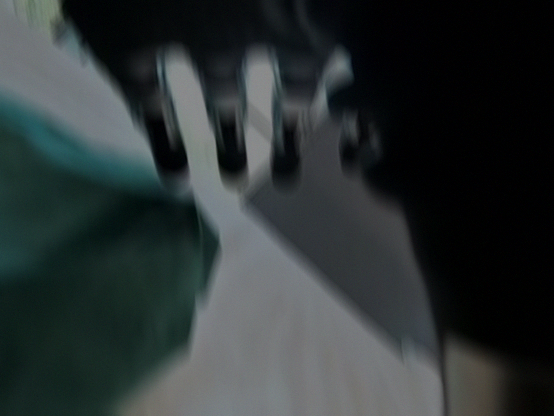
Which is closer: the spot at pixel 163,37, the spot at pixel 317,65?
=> the spot at pixel 163,37
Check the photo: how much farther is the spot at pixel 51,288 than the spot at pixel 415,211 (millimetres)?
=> 82 millimetres
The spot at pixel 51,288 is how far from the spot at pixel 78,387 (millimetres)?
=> 39 millimetres
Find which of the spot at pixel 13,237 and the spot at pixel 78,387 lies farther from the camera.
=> the spot at pixel 13,237
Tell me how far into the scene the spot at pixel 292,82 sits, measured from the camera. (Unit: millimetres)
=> 142 millimetres
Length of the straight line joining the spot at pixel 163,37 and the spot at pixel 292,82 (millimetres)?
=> 68 millimetres
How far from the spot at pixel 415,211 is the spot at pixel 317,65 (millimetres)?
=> 75 millimetres
